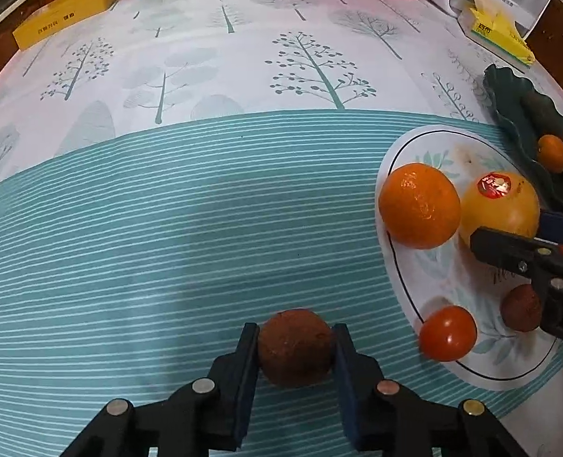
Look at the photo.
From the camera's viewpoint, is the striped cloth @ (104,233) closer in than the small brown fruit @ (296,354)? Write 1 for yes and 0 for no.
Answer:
0
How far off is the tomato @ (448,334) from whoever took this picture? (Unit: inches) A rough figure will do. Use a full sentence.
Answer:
Looking through the camera, the tomato @ (448,334) is about 4 inches away.
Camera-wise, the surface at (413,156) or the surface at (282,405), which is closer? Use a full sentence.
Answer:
Out of the surface at (413,156) and the surface at (282,405), closest to the camera is the surface at (282,405).
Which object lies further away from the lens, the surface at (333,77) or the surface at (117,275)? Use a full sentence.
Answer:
From the camera's viewpoint, the farther of the surface at (333,77) and the surface at (117,275) is the surface at (333,77).
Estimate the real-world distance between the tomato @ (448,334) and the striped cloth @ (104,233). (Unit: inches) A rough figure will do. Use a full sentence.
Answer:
The 3D distance between the tomato @ (448,334) and the striped cloth @ (104,233) comes to 7 inches.
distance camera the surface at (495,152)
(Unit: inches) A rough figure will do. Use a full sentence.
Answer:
The surface at (495,152) appears at a camera distance of 8 inches.
